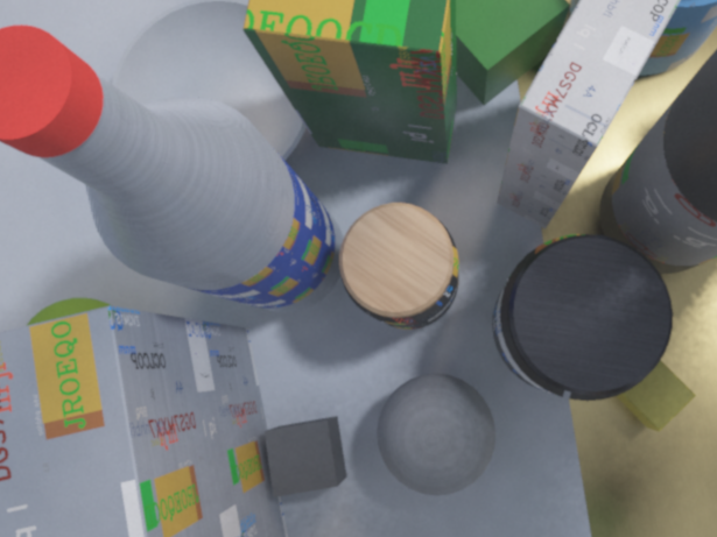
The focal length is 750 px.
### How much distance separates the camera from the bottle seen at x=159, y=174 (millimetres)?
247 millimeters

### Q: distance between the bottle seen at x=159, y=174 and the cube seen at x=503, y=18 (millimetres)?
256 millimeters

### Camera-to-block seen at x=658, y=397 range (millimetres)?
417 millimeters

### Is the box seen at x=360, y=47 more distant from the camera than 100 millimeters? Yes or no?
yes

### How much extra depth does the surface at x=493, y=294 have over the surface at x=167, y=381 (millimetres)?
132 millimeters

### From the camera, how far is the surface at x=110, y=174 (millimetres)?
228 millimeters

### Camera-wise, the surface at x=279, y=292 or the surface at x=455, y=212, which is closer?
the surface at x=279, y=292

